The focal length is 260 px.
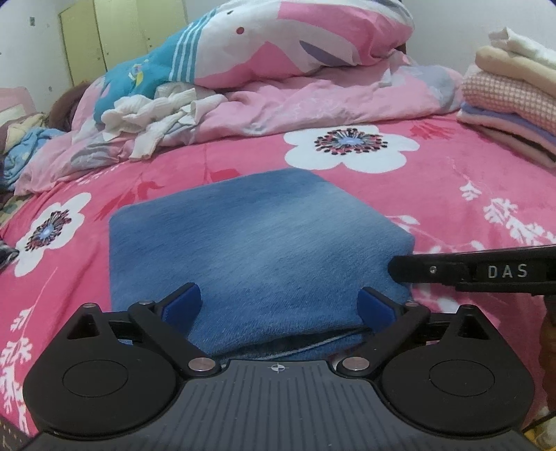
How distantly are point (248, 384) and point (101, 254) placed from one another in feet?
1.02

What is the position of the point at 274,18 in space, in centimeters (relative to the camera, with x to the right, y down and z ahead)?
(-1.3, -51.1, 47.9)

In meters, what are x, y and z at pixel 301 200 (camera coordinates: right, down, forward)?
(0.021, -0.027, 0.246)

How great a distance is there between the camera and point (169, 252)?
0.19 meters

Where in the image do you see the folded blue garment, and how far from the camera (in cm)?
(256, 243), 19.6 cm

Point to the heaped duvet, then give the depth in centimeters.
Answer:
(295, 101), 52.3 centimeters

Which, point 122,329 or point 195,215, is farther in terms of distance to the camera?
point 195,215

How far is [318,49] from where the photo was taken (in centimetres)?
54.1

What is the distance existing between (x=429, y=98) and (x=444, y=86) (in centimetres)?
10.7

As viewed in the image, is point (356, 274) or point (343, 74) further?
point (343, 74)

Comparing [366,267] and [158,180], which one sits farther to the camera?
[158,180]

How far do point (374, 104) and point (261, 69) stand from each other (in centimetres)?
31.2

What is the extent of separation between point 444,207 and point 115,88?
0.98 metres

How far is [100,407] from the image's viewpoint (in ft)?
0.12

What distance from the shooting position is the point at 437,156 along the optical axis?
1.180ft

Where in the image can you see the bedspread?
[452, 215]

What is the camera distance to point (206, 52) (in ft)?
1.78

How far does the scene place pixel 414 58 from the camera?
1.50 m

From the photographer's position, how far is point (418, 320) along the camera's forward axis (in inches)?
3.17

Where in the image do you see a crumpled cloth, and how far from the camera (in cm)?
[156, 118], 54.6 cm

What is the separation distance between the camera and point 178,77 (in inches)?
23.15
